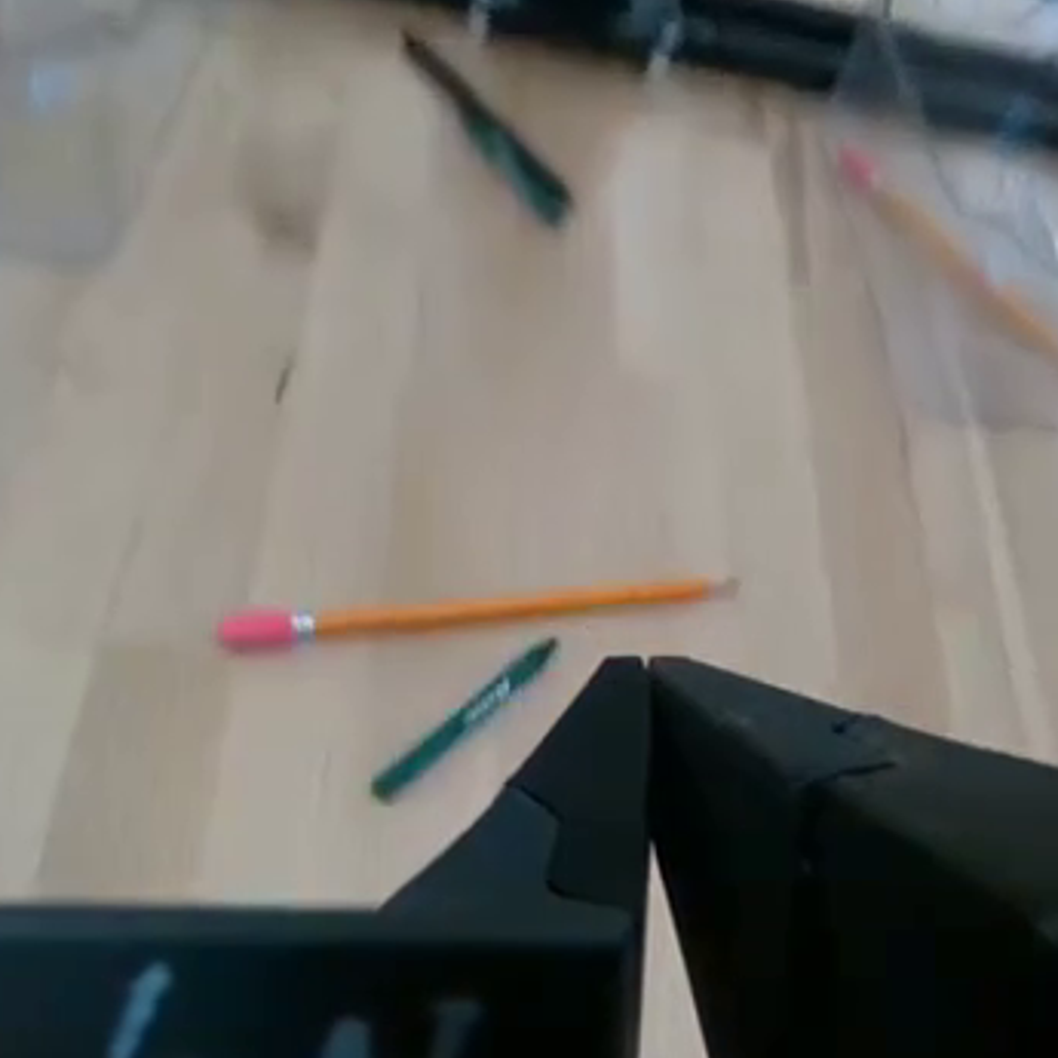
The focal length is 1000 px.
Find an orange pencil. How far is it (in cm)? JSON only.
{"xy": [467, 614], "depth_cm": 37.5}
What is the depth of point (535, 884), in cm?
6.1
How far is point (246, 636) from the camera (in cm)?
35.0
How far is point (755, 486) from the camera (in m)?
0.446
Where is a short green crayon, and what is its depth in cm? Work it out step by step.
Position in the image: (467, 719)
Edge pixels: (373, 797), (555, 642)
Size in the image = √((555 − 373)² + (797 − 642)²) = 239 px
Physical size ≈ 9.0 cm
Distance = focal length × physical size ÷ size in the image = 1000 × 9.0 ÷ 239 = 37.7 cm
